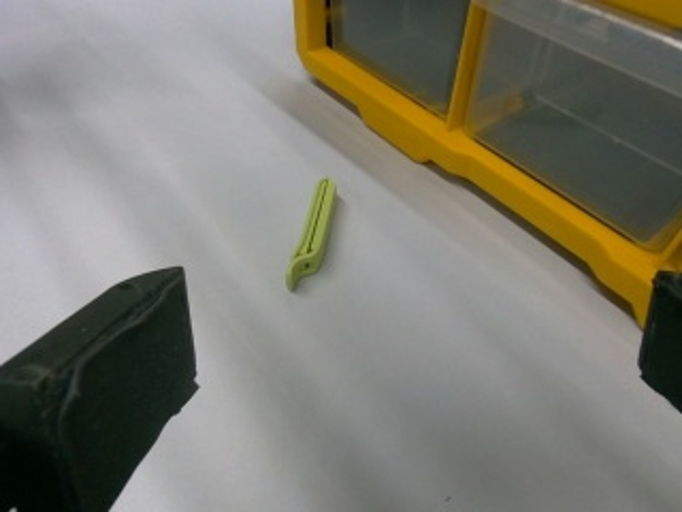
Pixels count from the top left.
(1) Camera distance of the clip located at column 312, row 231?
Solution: roughly 21.5 cm
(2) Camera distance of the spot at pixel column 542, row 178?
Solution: roughly 21.6 cm
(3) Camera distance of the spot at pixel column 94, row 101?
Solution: roughly 31.2 cm
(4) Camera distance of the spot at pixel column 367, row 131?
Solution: roughly 29.1 cm
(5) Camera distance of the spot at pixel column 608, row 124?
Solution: roughly 17.9 cm
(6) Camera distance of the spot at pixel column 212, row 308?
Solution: roughly 20.1 cm
